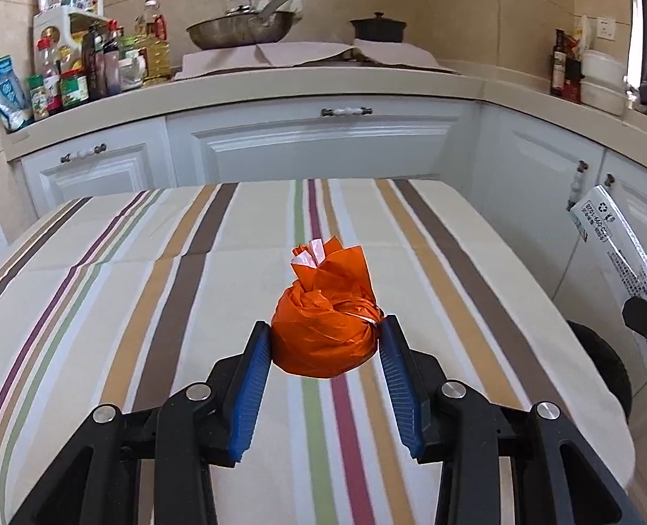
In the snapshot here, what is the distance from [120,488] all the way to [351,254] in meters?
0.106

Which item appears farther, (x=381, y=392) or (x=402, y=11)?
(x=402, y=11)

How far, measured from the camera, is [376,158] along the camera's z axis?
76.5 centimetres

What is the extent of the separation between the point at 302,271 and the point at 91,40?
2.634ft

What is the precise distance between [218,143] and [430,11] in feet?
3.310

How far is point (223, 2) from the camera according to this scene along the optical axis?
83.5 centimetres

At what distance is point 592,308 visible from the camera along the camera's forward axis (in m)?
0.544

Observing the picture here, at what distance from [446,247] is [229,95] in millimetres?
504

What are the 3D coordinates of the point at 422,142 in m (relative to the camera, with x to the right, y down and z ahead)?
(0.253, -0.307, 0.772)

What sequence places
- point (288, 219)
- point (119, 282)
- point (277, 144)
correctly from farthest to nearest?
point (277, 144) > point (288, 219) > point (119, 282)

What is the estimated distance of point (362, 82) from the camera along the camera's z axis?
0.628 m

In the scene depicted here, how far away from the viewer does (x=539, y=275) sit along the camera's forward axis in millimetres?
704

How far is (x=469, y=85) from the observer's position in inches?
27.25

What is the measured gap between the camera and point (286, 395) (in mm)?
209

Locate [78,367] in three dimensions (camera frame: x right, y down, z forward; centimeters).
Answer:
(-20.8, 9.2, 21.0)

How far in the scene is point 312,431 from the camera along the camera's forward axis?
18.7cm

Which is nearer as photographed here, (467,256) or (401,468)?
(401,468)
